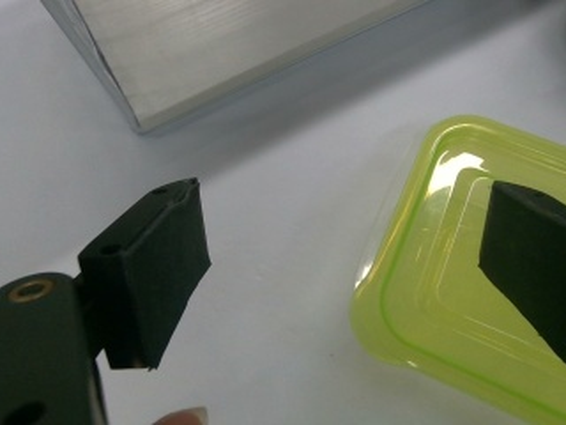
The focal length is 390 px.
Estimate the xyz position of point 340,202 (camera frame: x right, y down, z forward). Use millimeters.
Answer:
(31, -5, 205)

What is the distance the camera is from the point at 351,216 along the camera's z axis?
0.202m

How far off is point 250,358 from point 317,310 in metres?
0.038

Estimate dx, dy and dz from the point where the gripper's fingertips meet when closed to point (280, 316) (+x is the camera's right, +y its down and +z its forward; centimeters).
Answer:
(-1.6, 5.4, 7.8)

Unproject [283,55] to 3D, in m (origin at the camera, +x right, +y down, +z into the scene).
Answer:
(0.001, -0.095, 0.233)

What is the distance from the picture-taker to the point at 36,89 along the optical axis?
0.251 m

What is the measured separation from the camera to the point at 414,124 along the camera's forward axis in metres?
0.222

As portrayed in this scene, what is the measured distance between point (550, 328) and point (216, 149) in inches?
7.26

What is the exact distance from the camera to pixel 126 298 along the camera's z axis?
0.247 feet

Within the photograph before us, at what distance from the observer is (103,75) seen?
23.1cm

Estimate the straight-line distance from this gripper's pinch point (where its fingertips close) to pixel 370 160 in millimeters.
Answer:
116

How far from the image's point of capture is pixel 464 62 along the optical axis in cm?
23.8

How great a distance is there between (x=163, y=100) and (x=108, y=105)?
0.137 feet

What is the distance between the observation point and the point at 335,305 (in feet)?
0.605

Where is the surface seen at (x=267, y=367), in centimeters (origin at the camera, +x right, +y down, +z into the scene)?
(-0.6, 7.0, 17.6)

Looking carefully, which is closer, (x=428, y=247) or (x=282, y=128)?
(x=428, y=247)

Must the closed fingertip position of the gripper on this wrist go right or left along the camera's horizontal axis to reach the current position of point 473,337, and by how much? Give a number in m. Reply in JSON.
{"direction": "right", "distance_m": 0.053}

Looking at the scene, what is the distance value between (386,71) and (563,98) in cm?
11.1

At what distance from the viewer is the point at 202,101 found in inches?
8.95

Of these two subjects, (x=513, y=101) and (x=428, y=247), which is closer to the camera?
(x=428, y=247)

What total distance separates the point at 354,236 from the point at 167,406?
0.383 ft

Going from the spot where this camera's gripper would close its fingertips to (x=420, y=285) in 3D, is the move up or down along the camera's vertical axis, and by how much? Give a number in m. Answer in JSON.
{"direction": "down", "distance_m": 0.032}

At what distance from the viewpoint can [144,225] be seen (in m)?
0.083

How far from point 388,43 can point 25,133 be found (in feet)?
0.752
